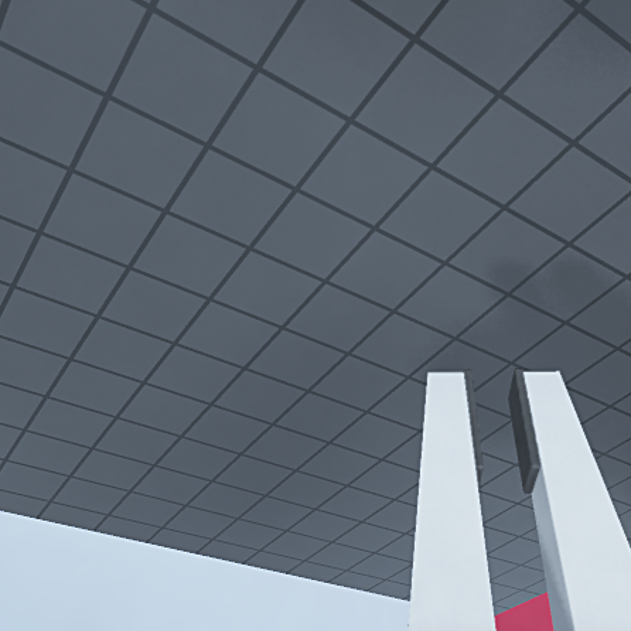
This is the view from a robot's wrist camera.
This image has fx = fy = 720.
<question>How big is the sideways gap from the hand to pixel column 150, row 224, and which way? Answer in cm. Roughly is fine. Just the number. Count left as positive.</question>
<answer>+8</answer>
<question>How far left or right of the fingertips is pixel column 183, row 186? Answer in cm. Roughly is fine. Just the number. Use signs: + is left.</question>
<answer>+7</answer>
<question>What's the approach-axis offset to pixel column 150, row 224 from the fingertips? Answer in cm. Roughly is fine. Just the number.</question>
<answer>5</answer>
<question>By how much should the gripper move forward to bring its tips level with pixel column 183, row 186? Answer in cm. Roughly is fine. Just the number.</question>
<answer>6</answer>
